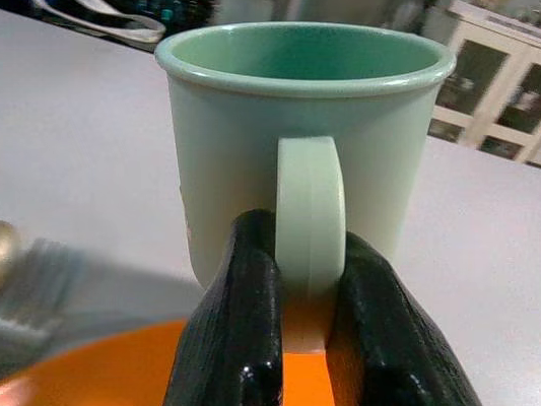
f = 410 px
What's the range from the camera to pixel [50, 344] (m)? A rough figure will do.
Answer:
0.17 m
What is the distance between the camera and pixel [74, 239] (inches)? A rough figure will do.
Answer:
9 in
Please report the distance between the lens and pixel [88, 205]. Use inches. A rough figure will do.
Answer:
10 in
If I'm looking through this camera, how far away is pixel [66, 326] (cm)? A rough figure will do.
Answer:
17 cm
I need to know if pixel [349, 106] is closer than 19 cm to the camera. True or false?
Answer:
True
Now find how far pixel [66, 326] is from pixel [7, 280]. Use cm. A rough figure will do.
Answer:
4 cm
